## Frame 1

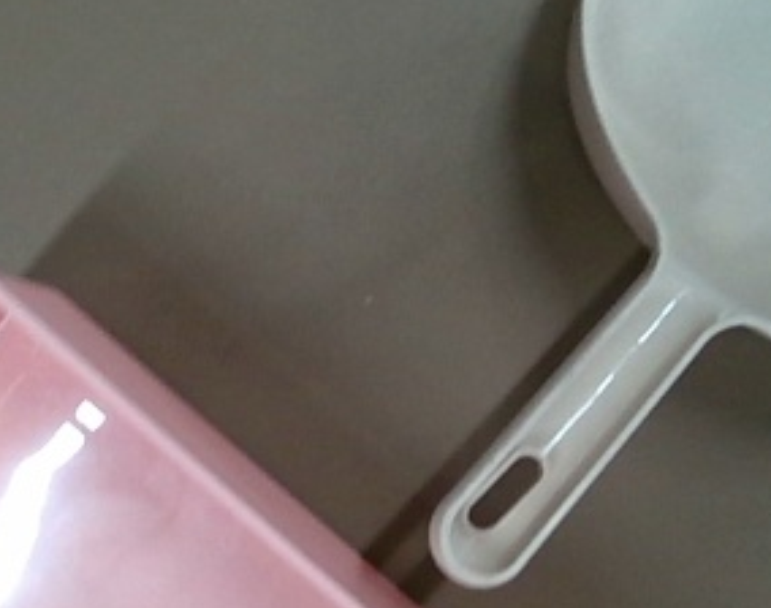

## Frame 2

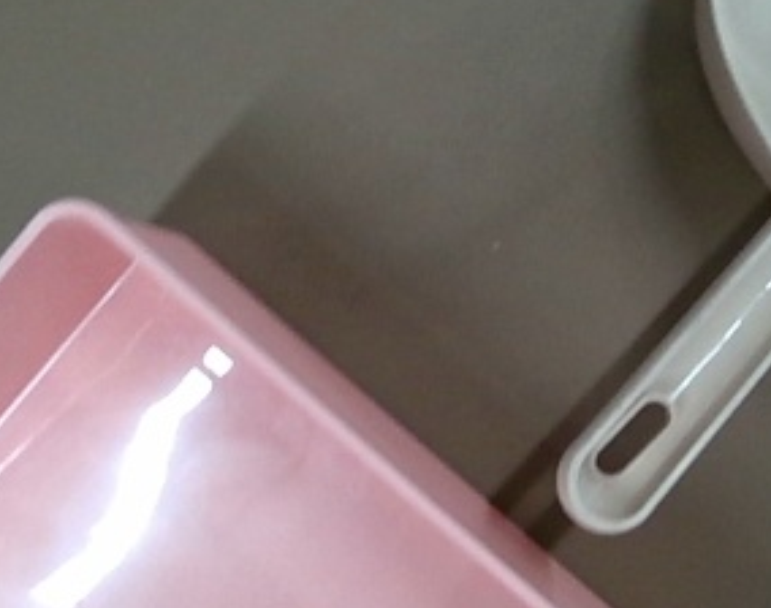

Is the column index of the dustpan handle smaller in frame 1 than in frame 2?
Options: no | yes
yes

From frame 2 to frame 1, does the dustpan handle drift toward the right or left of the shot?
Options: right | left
left

